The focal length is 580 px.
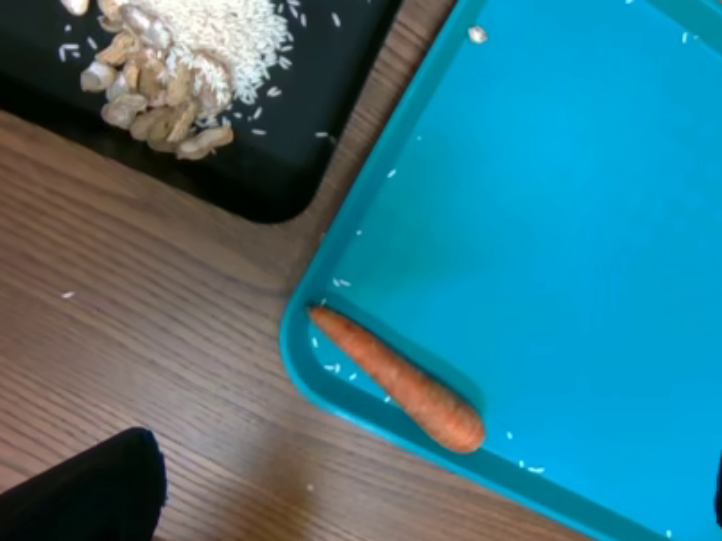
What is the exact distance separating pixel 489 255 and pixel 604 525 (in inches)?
7.77

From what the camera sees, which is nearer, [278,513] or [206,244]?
[206,244]

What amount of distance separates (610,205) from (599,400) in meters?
0.12

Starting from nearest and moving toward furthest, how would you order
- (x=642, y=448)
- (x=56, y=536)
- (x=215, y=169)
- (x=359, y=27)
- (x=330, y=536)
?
1. (x=56, y=536)
2. (x=359, y=27)
3. (x=215, y=169)
4. (x=642, y=448)
5. (x=330, y=536)

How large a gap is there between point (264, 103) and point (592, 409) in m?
0.27

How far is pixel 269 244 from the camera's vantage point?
1.107 ft

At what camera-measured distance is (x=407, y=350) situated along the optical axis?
34.7 centimetres

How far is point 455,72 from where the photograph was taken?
0.31 meters

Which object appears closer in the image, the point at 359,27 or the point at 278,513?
the point at 359,27

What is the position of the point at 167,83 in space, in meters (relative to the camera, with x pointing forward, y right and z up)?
(0.306, -0.096, 0.095)

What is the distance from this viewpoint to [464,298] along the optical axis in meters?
0.34

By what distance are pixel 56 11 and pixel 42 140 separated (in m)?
0.07

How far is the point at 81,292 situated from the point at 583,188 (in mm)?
289

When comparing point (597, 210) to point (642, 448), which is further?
point (642, 448)

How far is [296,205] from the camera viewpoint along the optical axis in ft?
1.07

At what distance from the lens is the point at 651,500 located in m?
0.37

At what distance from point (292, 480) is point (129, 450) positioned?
0.30 meters

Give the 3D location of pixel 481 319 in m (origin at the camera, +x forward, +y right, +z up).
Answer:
(0.340, 0.072, -0.029)

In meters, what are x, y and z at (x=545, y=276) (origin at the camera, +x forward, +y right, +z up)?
(0.333, 0.109, -0.004)

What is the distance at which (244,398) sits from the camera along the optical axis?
36.1 cm

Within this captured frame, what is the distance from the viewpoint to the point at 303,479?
37.3 centimetres

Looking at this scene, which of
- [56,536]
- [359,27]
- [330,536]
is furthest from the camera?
[330,536]

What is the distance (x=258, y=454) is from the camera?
0.37 m
